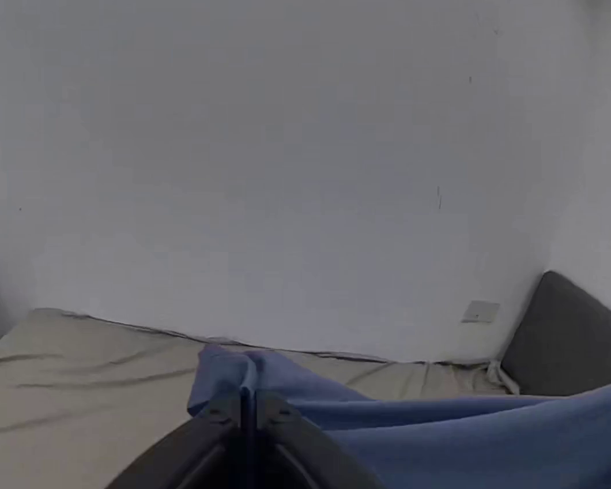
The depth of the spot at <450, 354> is 50.5 inches.
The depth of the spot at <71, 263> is 36.0 inches.
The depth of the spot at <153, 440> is 25.5 inches.
